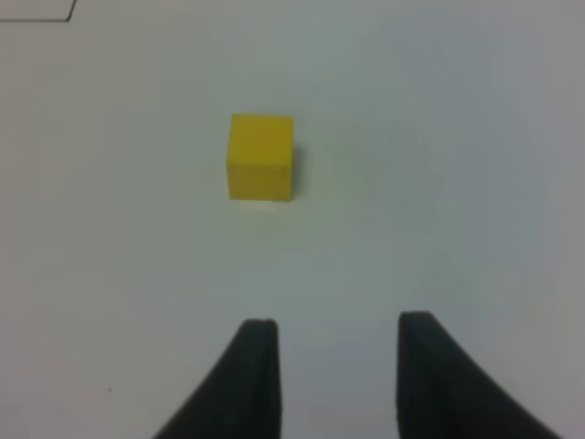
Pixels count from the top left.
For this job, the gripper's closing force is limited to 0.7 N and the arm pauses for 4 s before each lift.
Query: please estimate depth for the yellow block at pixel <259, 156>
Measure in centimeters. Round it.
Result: Approx. 39 centimetres.
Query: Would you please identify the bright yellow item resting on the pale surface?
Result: It is a plain yellow block with a cube-like shape.
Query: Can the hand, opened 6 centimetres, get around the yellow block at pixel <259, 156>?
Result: Yes.
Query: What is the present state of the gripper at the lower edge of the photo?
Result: Open, with nothing held
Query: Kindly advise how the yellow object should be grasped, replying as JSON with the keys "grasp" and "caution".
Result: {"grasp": "Centre the fingers over it and close them on two opposite sides.", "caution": "Lower gently so that the fingertips do not strike the surface beneath."}
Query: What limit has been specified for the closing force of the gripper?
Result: 0.7 N
